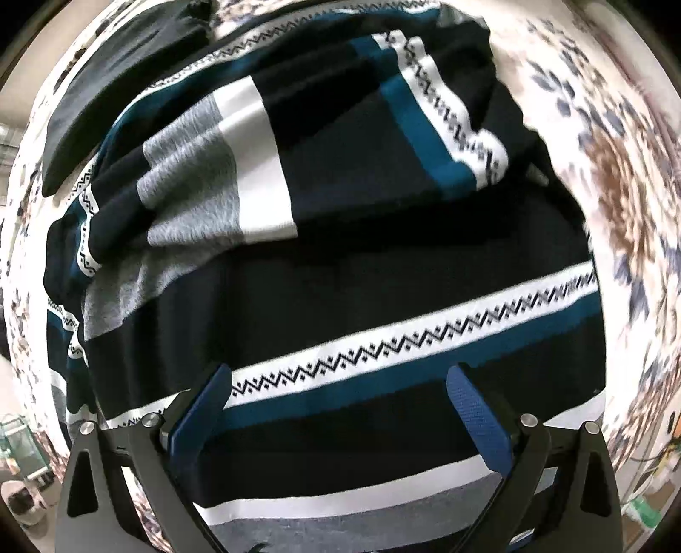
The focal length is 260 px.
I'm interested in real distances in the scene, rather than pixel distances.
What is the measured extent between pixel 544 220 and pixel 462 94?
4.08 inches

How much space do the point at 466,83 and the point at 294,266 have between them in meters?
0.181

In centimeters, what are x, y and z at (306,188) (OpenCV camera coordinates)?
(-2.4, -5.9, 14.9)

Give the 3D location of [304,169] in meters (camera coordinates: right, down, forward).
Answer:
(-0.025, -0.073, 0.150)

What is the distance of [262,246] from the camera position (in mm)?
162

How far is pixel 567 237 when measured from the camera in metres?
0.129

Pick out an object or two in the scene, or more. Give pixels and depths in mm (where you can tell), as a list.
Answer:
- black garment [119, 85]
- floral bedsheet [616, 191]
- knitted sweater [383, 264]: 149 mm

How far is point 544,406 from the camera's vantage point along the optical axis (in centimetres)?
11.3

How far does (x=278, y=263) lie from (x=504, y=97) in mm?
207

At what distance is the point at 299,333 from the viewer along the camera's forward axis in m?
0.147

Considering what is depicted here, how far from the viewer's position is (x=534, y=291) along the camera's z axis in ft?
0.427

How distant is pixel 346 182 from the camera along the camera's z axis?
0.476ft

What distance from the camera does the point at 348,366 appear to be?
141 mm

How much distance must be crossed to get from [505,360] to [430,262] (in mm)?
74

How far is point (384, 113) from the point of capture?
14.3 cm
